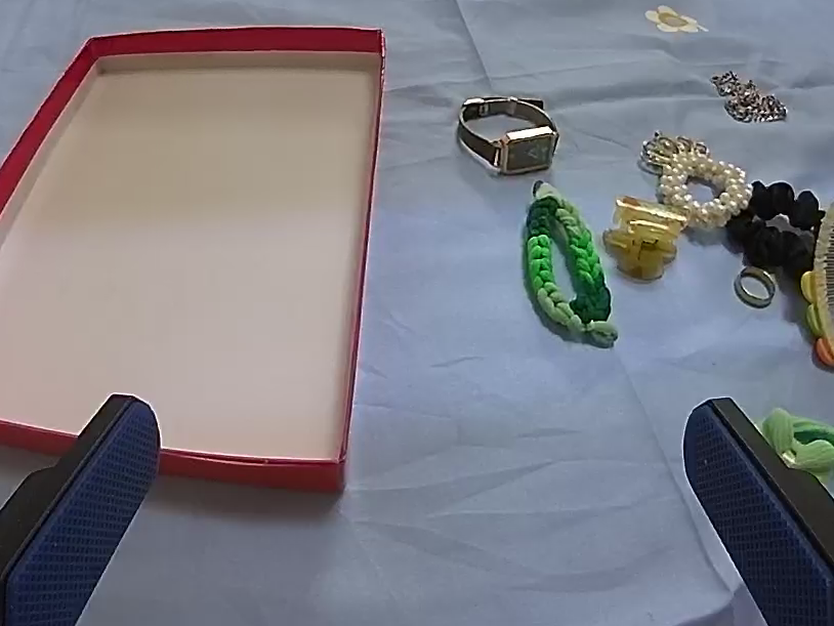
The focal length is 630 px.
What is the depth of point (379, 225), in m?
0.321
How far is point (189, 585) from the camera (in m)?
0.192
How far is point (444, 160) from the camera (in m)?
0.357
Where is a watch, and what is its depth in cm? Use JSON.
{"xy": [515, 152], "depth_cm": 34.8}
